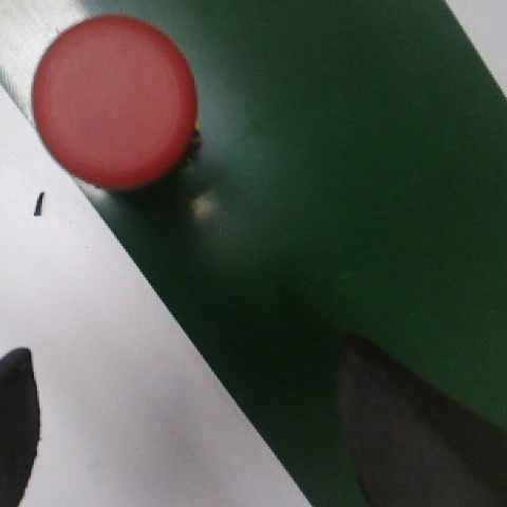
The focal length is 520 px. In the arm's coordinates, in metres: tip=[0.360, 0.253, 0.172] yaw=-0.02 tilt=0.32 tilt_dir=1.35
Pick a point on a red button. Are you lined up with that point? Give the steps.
Red button: pixel (116, 100)
Where the gripper would land: (179, 315)
Error right in the picture ≈ -0.013 m
Error up in the picture ≈ 0.057 m
Picture right, in the arm's axes = (cos(yaw), sin(yaw)) = (cos(-0.02), sin(-0.02)) = (1.000, -0.020)
Picture up, in the arm's axes = (-sin(yaw), cos(yaw)) = (0.020, 1.000)
Move = error right × picture right + error up × picture up = -0.013 × (1.000, -0.020) + 0.057 × (0.020, 1.000) = (-0.012, 0.057) m
Target = tip + move = (0.360, 0.253) + (-0.012, 0.057) = (0.348, 0.310) m
Distance to move = √((-0.012)² + 0.057²) = 0.058 m
Lined up (within 0.02 m)? 0.058 ≥ 0.02, so no
